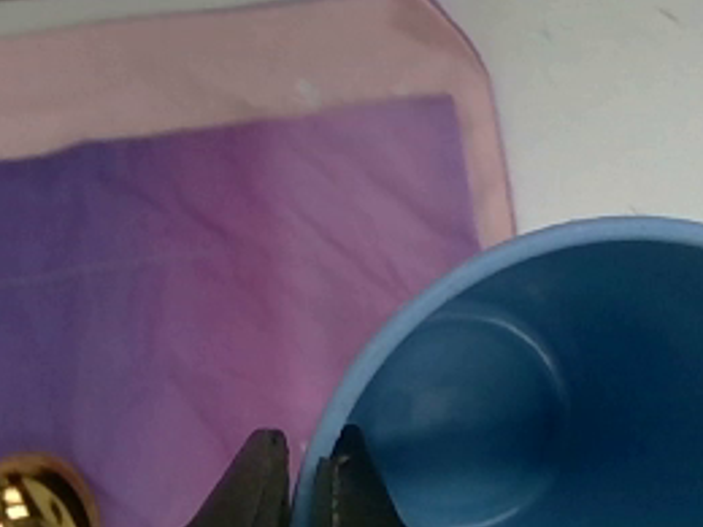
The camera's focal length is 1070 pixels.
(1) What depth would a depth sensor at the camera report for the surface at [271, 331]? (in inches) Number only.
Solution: 14.5
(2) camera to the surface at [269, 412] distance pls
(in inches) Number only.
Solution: 14.2
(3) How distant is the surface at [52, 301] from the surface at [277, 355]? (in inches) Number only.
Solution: 3.2
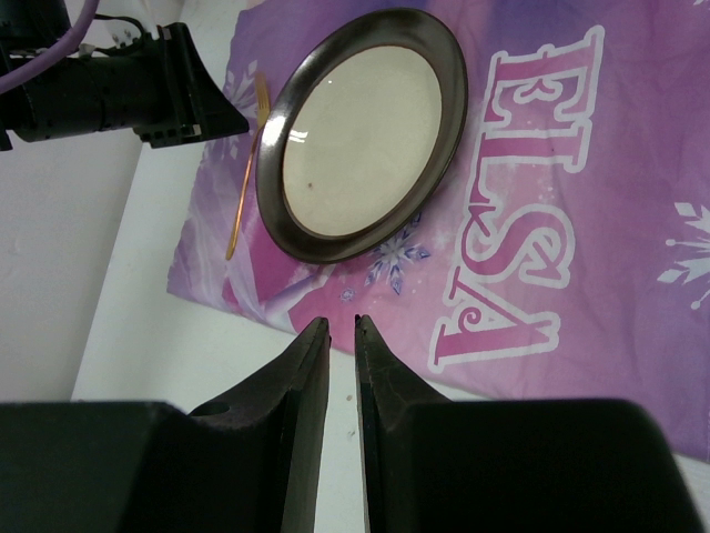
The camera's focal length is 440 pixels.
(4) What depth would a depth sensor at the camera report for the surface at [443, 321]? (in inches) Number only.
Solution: 11.6
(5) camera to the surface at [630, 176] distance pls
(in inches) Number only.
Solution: 9.7
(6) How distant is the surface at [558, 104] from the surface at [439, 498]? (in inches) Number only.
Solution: 12.1
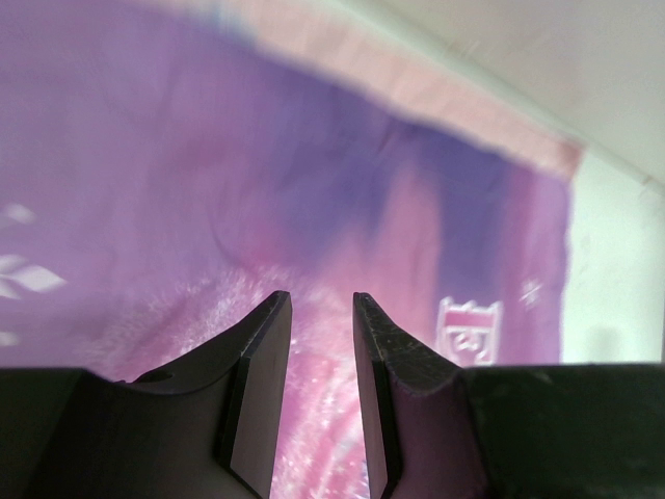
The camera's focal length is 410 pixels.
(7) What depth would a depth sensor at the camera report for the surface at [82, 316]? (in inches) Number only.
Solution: 7.8
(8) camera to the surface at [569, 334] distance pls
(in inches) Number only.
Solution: 18.3
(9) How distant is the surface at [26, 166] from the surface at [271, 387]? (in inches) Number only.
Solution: 6.4
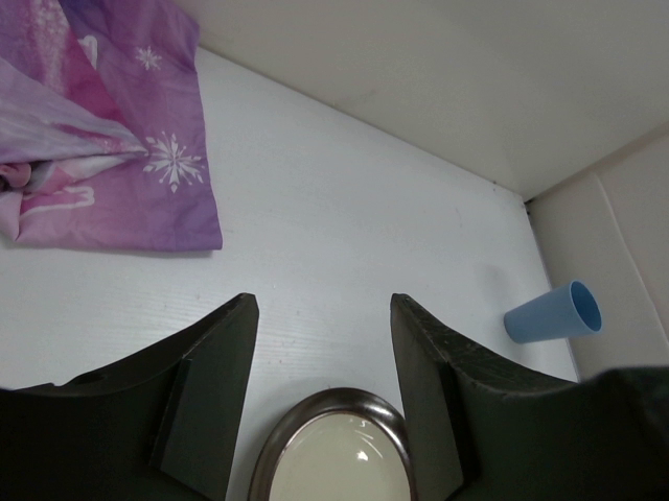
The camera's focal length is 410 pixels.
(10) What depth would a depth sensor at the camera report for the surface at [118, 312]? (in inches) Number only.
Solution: 14.1
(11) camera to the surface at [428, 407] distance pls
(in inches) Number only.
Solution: 3.6
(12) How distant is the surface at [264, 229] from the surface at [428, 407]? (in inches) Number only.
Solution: 16.2
